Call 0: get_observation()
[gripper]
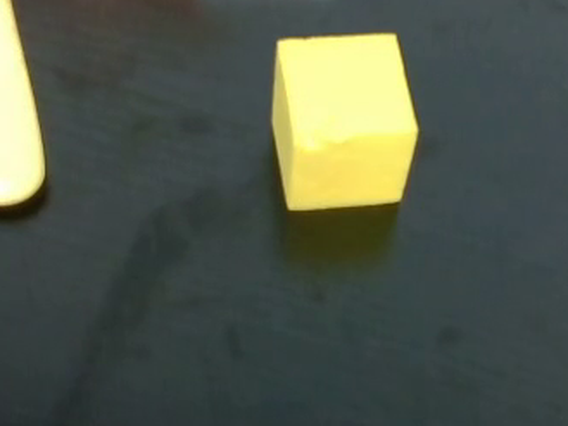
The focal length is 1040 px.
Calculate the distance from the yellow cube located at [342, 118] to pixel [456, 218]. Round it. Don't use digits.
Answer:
Two inches.
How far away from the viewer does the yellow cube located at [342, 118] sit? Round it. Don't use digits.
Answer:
Twelve inches.
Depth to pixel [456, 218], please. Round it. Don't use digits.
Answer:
Thirteen inches.
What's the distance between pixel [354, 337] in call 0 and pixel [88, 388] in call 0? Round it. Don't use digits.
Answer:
Three inches.
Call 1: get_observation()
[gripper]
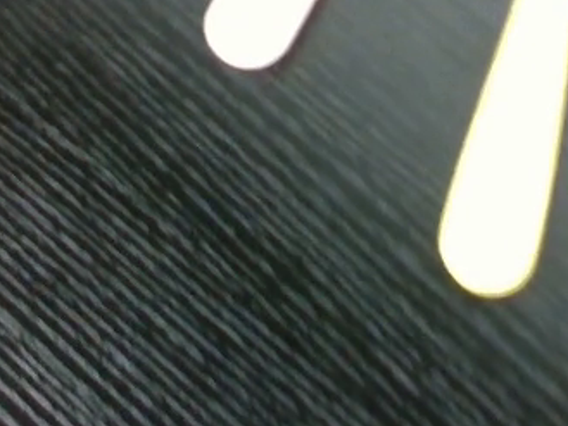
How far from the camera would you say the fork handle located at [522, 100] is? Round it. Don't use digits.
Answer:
Ten inches.
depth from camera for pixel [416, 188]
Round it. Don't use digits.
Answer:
Ten inches.
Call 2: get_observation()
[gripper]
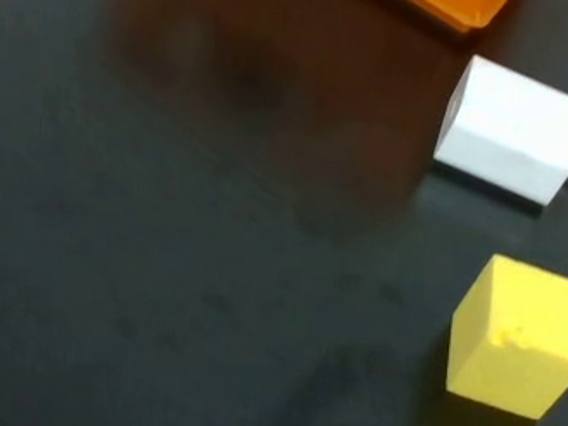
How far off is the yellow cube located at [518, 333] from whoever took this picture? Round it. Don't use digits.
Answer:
Thirteen inches.
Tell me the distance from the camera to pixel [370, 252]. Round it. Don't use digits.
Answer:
Fifteen inches.
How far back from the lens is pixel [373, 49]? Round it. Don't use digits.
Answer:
Nineteen inches.
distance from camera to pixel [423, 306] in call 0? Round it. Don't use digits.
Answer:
Twelve inches.
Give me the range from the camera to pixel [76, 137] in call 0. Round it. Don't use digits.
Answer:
Thirteen inches.
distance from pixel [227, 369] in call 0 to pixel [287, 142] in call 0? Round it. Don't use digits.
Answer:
Three inches.
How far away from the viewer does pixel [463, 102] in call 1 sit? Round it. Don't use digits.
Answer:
Eleven inches.
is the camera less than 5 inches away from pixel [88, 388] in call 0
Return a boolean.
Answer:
False
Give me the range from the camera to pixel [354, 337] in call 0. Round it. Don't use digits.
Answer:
Twelve inches.
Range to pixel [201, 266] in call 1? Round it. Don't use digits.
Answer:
Ten inches.
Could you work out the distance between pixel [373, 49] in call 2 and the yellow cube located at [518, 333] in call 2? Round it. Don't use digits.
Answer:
Seven inches.
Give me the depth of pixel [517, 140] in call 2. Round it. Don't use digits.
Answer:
Seventeen inches.
